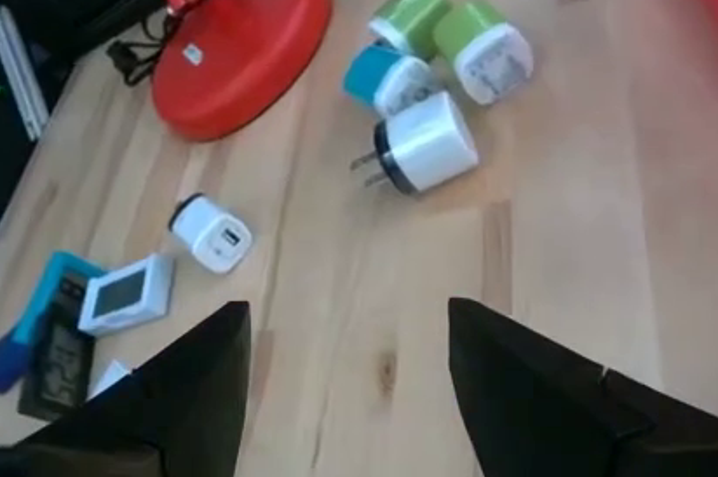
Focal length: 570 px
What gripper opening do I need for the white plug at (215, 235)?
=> Edge to edge, the white plug at (215, 235) spans 2.8 cm.
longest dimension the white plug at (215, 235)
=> The longest side of the white plug at (215, 235) is approximately 4.4 cm.
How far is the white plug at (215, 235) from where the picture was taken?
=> The white plug at (215, 235) has a depth from the camera of 28.9 cm.
